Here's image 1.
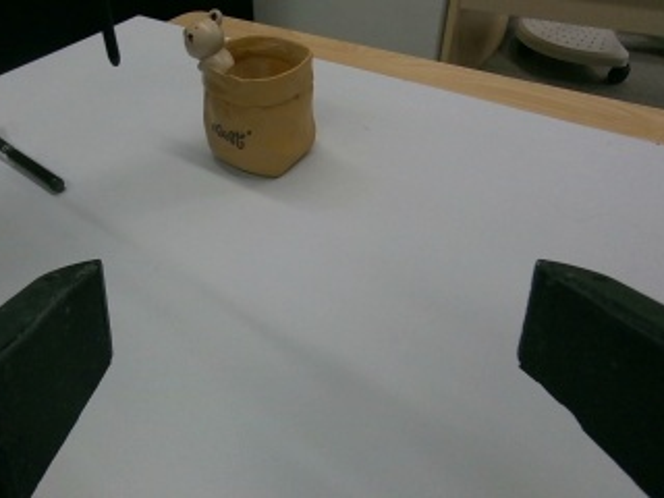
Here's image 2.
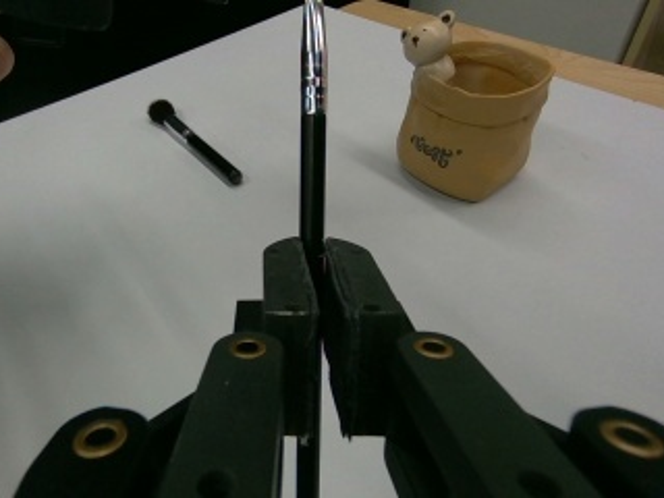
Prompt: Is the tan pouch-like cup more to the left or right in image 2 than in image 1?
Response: right

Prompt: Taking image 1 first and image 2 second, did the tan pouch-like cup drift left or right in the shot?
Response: right

